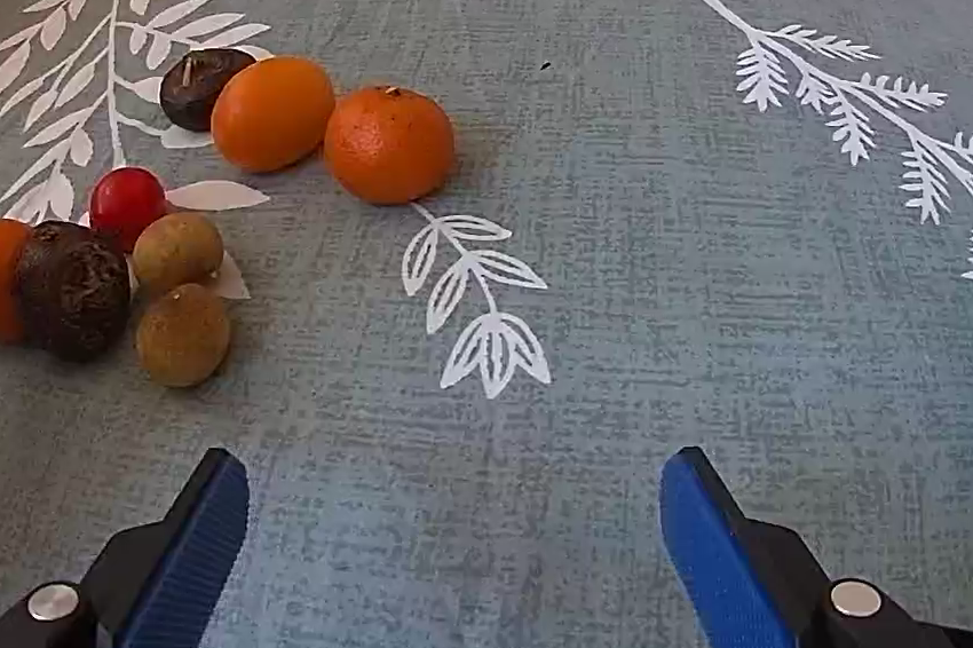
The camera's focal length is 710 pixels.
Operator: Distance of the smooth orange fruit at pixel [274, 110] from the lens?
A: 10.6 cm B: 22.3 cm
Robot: B
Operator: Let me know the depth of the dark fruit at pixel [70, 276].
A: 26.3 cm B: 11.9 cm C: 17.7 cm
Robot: C
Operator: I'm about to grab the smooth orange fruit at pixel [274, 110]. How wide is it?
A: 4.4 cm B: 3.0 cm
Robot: A
